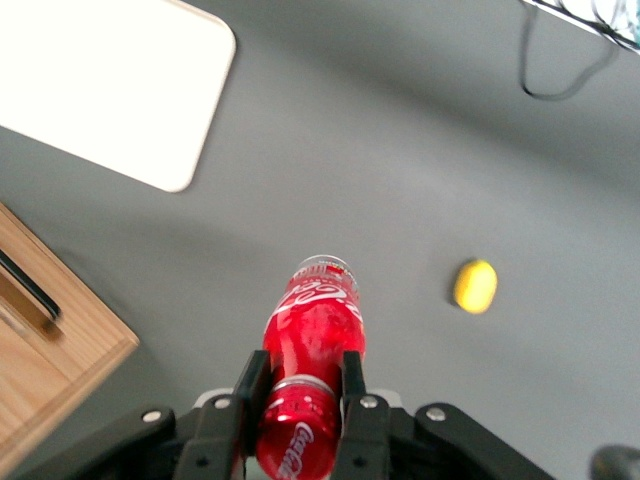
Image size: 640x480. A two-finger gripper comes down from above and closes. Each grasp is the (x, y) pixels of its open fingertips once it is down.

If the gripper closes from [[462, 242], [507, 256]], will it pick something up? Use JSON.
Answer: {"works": false, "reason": "misses"}

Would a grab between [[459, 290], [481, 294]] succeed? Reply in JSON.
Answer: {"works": false, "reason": "too_narrow"}

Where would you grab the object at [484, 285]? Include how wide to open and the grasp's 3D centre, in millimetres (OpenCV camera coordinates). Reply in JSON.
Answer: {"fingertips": [[446, 281], [496, 292]], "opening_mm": 90, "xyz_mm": [246, 78, 641]}

